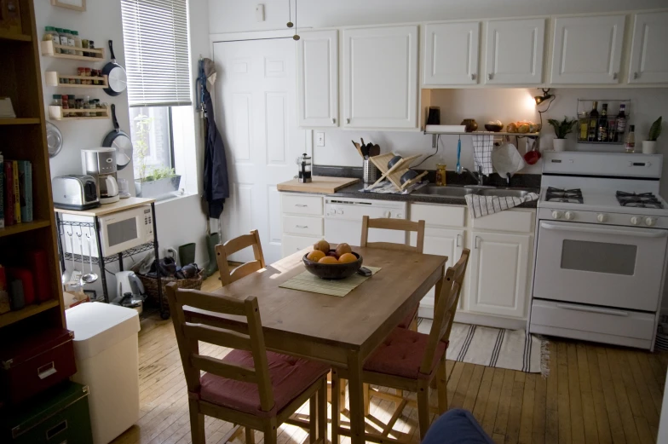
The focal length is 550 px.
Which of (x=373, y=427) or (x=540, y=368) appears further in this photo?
(x=540, y=368)

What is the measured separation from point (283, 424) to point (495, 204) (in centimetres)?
192

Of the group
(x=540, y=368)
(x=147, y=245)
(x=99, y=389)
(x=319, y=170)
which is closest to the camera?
(x=99, y=389)

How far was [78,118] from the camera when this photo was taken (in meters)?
3.48

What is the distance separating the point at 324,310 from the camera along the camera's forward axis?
6.67ft

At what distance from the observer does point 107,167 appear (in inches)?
138

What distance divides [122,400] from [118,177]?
1879 millimetres

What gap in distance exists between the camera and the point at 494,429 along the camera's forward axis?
105 inches

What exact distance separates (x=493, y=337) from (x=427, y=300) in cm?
52

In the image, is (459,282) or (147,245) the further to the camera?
(147,245)

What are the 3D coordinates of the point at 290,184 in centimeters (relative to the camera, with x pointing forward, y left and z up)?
(423, 34, 29)

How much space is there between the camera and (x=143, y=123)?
4500 mm

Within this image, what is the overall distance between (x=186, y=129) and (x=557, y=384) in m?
3.55

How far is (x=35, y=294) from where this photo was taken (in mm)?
2264

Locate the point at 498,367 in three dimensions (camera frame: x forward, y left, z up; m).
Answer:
(3.28, -0.99, -0.87)

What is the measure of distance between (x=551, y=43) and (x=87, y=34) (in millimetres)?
3040

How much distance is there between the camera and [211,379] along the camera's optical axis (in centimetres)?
210

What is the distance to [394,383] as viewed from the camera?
2232mm

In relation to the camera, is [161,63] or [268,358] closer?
[268,358]

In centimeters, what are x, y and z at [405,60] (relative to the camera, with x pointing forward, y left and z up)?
(387, -51, 114)

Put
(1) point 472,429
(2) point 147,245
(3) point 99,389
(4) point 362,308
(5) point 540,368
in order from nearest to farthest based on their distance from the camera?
(1) point 472,429 → (4) point 362,308 → (3) point 99,389 → (5) point 540,368 → (2) point 147,245

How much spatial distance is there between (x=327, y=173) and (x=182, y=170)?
1322 millimetres

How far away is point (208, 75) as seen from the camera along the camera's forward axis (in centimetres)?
480
